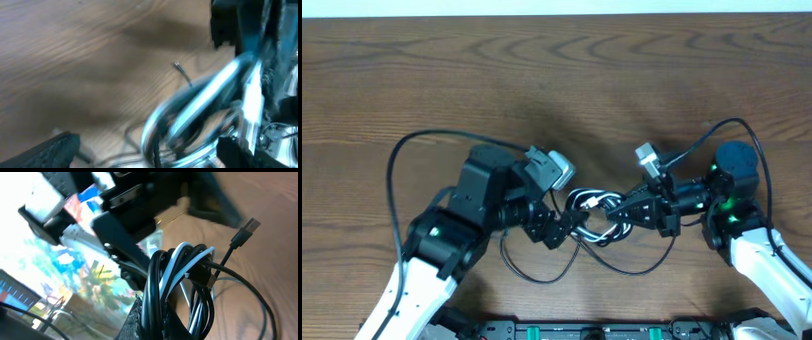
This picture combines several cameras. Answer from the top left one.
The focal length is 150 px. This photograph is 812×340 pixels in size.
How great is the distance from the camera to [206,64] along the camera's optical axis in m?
0.418

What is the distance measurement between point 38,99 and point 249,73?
334mm

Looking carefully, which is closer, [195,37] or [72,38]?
[72,38]

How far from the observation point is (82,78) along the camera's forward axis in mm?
319

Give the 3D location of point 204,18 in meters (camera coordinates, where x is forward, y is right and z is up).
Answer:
(0.499, 0.178, 0.219)

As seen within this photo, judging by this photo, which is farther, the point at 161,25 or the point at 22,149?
the point at 161,25

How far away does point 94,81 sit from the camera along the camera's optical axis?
1.059 feet

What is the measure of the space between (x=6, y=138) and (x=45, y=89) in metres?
0.097

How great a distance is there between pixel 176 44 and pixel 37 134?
1.217ft

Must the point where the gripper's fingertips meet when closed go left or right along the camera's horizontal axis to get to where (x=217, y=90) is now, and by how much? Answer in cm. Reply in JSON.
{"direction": "right", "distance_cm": 4.2}

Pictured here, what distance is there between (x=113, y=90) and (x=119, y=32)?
0.165 metres

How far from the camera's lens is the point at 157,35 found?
1.380ft

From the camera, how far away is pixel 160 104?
338 mm

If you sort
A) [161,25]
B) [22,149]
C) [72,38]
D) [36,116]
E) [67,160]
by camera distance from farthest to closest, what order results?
[161,25]
[72,38]
[36,116]
[22,149]
[67,160]

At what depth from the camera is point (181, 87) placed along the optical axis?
36.9cm

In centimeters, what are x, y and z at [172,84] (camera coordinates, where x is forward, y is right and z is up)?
(36.6, 5.2, 0.1)

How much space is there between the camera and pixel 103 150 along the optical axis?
274 millimetres

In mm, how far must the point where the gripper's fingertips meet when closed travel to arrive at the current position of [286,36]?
119

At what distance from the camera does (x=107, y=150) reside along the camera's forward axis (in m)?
0.275

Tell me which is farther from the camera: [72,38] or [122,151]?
[72,38]

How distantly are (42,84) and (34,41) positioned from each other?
0.107 m

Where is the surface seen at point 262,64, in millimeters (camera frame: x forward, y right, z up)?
(97, 72, 13)

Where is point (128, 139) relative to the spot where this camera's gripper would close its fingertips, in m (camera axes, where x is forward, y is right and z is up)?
(0.197, -0.041, -0.071)

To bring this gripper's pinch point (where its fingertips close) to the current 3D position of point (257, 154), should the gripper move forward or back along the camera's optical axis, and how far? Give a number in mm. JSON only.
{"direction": "back", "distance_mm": 33}

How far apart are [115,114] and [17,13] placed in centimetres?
32.6

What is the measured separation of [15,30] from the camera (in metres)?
0.327

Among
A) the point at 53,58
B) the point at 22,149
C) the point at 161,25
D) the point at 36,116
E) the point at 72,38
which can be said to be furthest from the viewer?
the point at 161,25
